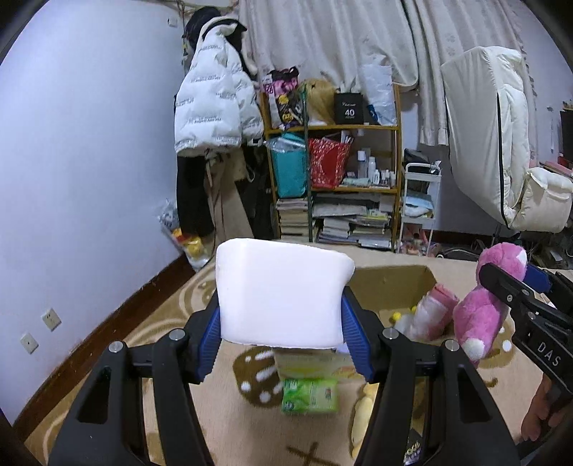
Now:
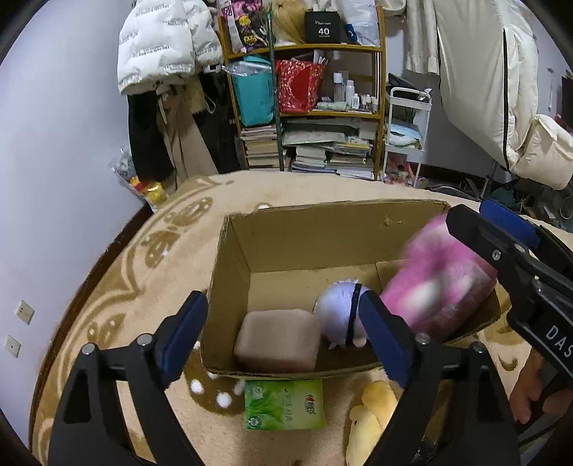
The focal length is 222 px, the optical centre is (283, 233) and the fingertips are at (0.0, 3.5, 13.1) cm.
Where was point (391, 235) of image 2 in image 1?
[388, 291]
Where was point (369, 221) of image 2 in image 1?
[372, 281]
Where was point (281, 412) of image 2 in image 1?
[308, 398]
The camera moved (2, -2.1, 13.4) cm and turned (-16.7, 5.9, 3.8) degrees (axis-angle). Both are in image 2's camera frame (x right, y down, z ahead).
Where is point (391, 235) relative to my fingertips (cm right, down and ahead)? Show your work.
In image 1: (388, 291)
Lens distortion: too large to triangulate
Depth ≈ 23.6 cm
Right of the camera ≈ 12.5 cm
Down from the camera ≈ 0.2 cm
From the fingertips = (right, down, depth) - fingertips = (12.5, 0.2, 23.6) - (0.0, 3.5, 13.1) = (12.5, -3.3, 10.5) cm
Between the fingers? no
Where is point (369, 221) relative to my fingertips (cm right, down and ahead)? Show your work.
In image 1: (372, 281)
Lens distortion: too large to triangulate
Depth ≈ 21.9 cm
Right of the camera ≈ 9.0 cm
Down from the camera ≈ -1.3 cm
From the fingertips = (right, down, depth) - fingertips = (9.0, -1.3, 21.9) - (0.0, 3.5, 13.1) = (9.0, -4.8, 8.8) cm
Between the fingers? no
